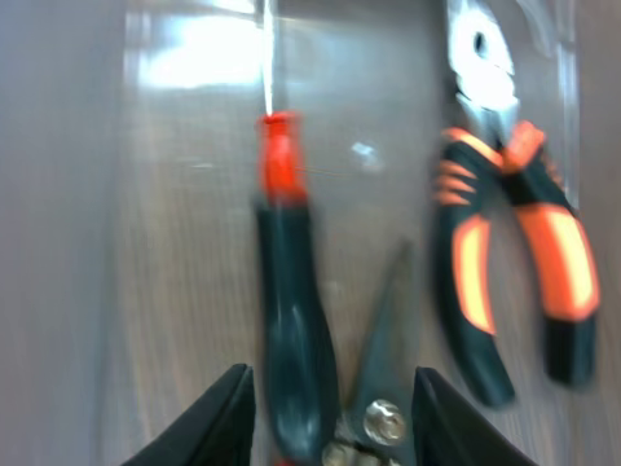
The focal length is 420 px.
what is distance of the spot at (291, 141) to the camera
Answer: 0.144 metres.
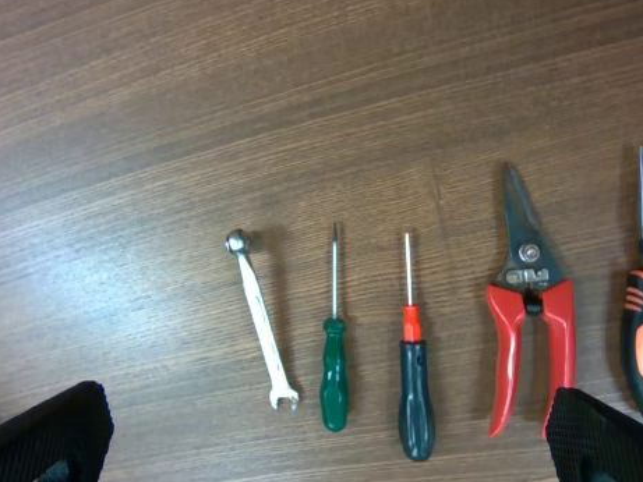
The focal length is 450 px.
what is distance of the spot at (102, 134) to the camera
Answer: 0.345 metres.
